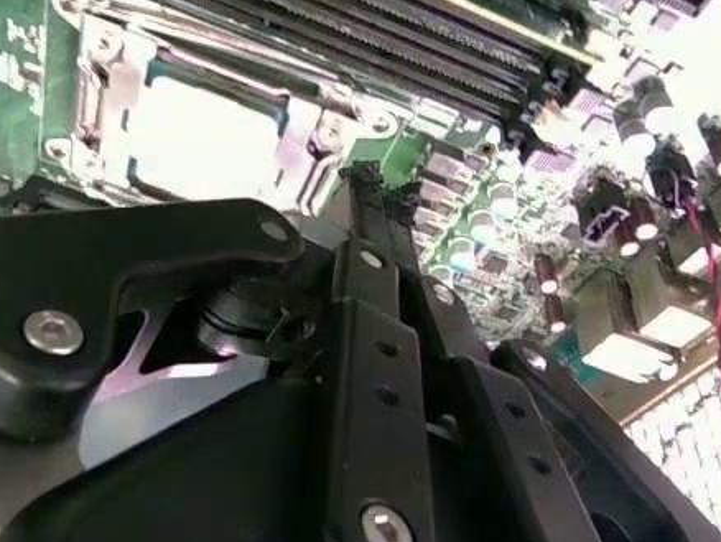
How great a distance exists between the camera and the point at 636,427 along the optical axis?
8.87 inches

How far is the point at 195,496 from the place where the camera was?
6.5 centimetres

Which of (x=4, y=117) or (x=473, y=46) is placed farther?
(x=4, y=117)

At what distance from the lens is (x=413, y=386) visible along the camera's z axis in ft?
0.286

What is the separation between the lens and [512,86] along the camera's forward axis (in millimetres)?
176

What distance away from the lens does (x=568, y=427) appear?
110mm

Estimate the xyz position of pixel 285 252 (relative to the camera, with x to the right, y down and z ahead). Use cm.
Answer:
(-1.3, -0.3, 10.8)

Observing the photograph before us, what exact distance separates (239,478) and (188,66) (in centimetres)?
14.2

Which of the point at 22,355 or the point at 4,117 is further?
the point at 4,117

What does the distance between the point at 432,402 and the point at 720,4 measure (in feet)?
0.419

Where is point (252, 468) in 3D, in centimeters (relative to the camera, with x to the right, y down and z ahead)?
(-1.2, 2.2, 7.2)

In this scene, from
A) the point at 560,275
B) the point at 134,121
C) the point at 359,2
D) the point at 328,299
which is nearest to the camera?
the point at 328,299

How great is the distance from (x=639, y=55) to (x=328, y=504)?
15.4cm

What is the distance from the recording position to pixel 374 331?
93 millimetres

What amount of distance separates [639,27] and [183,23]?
0.118 m

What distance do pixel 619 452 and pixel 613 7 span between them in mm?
111

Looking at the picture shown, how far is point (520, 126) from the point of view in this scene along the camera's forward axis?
0.582ft

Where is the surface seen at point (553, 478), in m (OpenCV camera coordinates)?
(0.024, 0.026, 0.083)

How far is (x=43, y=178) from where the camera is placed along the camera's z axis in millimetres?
222

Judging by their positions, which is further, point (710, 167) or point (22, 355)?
point (710, 167)

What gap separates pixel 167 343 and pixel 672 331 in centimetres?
16.2

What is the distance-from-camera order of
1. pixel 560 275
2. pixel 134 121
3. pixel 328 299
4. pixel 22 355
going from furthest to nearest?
pixel 560 275 → pixel 134 121 → pixel 328 299 → pixel 22 355

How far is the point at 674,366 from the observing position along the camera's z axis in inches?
8.39
